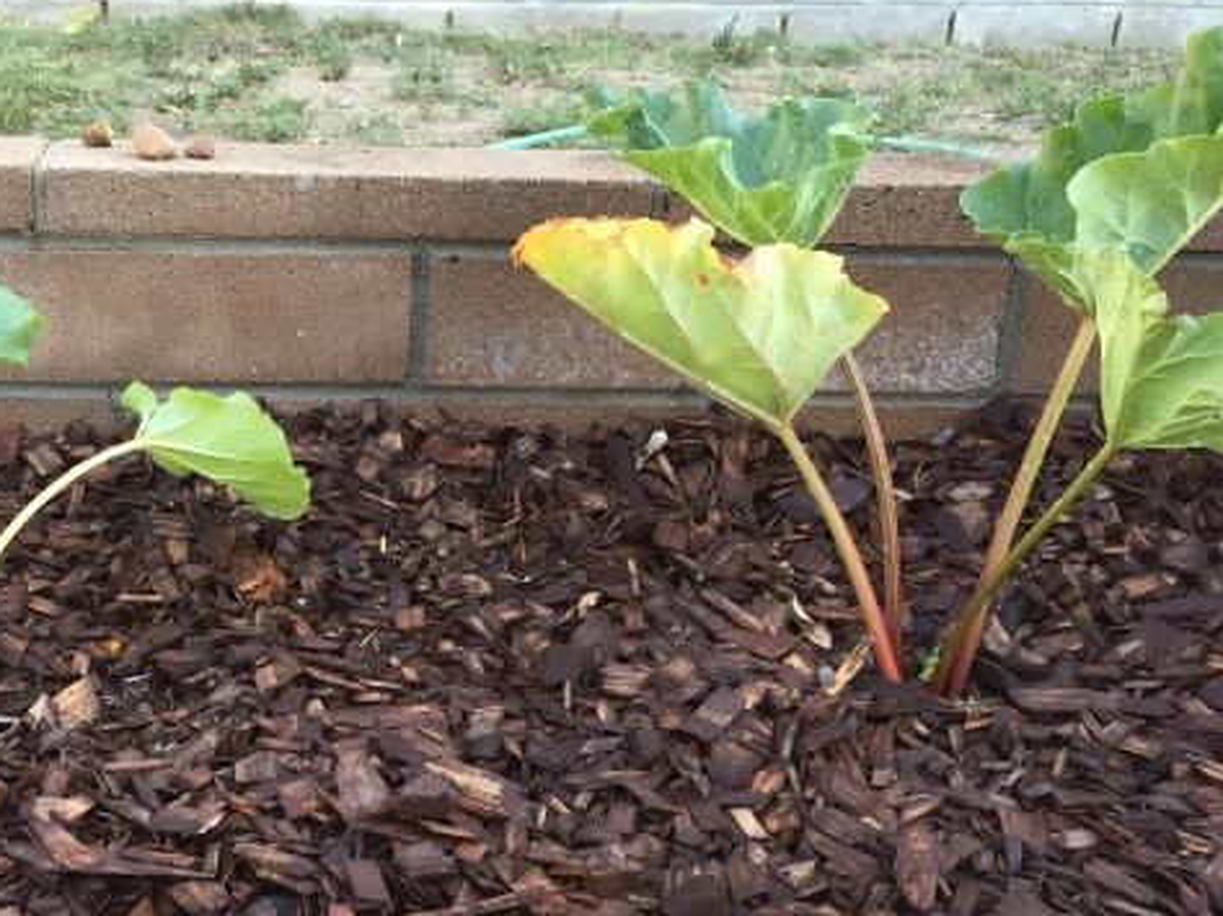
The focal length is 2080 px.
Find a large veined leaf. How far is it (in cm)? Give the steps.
Location: (712, 306)
Opposite edges: (518, 244), (846, 350)
Apparent span = √((846 - 518)² + (350 - 244)²) = 345 px
Real span ≈ 15.6 cm
Distance = focal length · real span / apparent span = 2080 · 15.6 / 345 = 94.1 cm
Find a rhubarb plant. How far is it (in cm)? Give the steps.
Location: (764, 210)
Opposite edges: (701, 81), (903, 661)
Apparent span = √((903 - 701)² + (661 - 81)²) = 614 px
Real span ≈ 31.0 cm
Distance = focal length · real span / apparent span = 2080 · 31.0 / 614 = 105.0 cm
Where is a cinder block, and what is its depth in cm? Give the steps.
Location: (334, 195)
Opposite edges: (45, 195), (655, 190)
Apparent span = √((655 - 45)² + (195 - 190)²) = 610 px
Real span ≈ 34.3 cm
Distance = focal length · real span / apparent span = 2080 · 34.3 / 610 = 117.0 cm
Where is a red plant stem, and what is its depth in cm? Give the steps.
Location: (1009, 518)
Opposite edges: (942, 694), (1089, 319)
Apparent span = √((1089 - 942)² + (694 - 319)²) = 403 px
Real span ≈ 20.1 cm
Distance = focal length · real span / apparent span = 2080 · 20.1 / 403 = 103.7 cm
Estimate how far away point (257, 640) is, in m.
1.076
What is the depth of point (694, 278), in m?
0.933
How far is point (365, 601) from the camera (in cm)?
111.5
